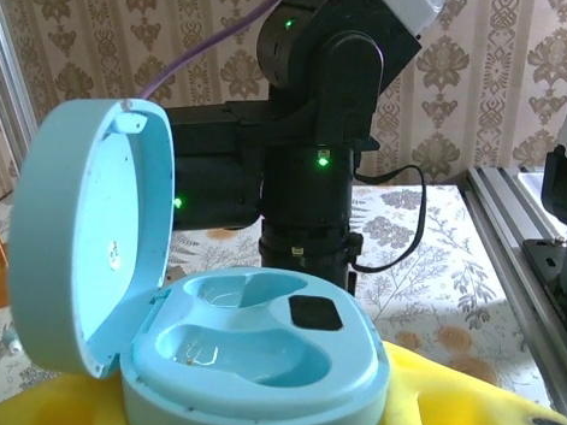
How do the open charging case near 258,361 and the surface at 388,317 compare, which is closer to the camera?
Pretty sure it's the open charging case near 258,361.
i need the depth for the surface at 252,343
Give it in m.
Looks like 0.072m.
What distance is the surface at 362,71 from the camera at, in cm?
It's roughly 23.0cm from the lens.
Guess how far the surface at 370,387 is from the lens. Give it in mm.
Somewhere near 63mm.
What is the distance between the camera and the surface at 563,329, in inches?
It's roughly 16.4in from the lens.
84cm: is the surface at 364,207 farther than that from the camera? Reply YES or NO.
NO
